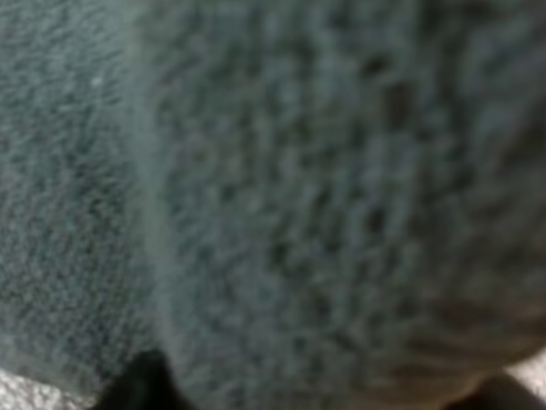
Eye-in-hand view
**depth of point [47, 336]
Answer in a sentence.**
Measured from the camera, point [47, 336] is 0.114 meters away.

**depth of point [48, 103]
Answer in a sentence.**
Measured from the camera, point [48, 103] is 0.110 meters away.

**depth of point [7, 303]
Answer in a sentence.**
Measured from the camera, point [7, 303] is 0.114 meters away.

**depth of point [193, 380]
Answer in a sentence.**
Measured from the camera, point [193, 380] is 0.099 meters away.

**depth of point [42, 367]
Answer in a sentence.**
Measured from the camera, point [42, 367] is 0.115 meters away.

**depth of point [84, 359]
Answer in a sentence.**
Measured from the camera, point [84, 359] is 0.113 meters away.

